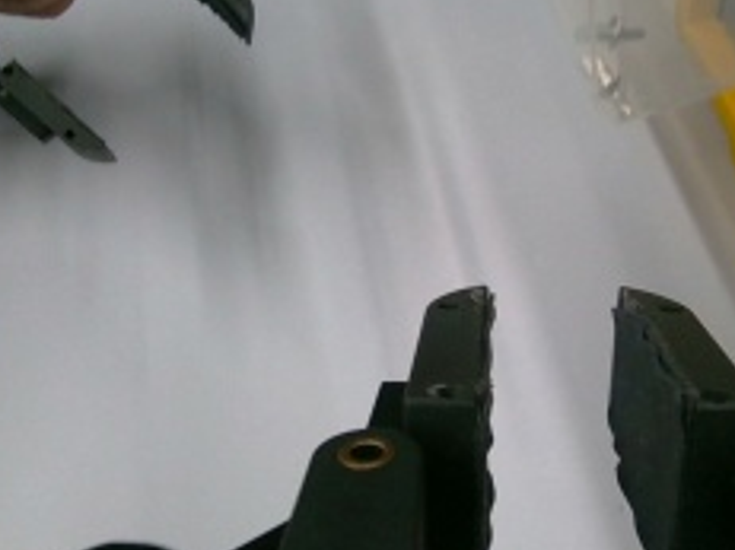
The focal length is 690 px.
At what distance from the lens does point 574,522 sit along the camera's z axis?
24.6 cm

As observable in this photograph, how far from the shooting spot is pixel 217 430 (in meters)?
0.304

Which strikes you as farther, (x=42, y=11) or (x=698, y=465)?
(x=42, y=11)

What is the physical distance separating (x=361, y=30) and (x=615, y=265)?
202 millimetres

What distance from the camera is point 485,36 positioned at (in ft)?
1.217

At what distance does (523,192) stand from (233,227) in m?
0.142

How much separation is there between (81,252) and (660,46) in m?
0.299

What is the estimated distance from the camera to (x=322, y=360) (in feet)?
1.005

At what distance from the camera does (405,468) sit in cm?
6.8

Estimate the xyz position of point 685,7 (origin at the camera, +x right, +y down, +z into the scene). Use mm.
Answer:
(74, -63, 153)

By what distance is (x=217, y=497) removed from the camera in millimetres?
290

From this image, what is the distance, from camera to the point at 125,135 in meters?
0.401

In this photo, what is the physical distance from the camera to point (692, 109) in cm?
31.6

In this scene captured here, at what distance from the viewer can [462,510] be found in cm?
7.6

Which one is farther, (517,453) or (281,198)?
(281,198)

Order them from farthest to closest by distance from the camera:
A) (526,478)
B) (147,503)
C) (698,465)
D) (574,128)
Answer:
1. (574,128)
2. (147,503)
3. (526,478)
4. (698,465)

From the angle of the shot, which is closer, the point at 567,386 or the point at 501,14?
the point at 567,386

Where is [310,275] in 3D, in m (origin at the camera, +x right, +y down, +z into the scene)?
(-0.025, 0.000, 0.329)

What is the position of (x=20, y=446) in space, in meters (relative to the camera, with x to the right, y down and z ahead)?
(-0.147, 0.075, 0.325)

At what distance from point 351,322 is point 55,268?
0.514ft

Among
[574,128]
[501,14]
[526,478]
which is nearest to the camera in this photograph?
[526,478]

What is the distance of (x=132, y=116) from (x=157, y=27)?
0.066 m

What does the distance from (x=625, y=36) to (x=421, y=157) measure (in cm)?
18.8
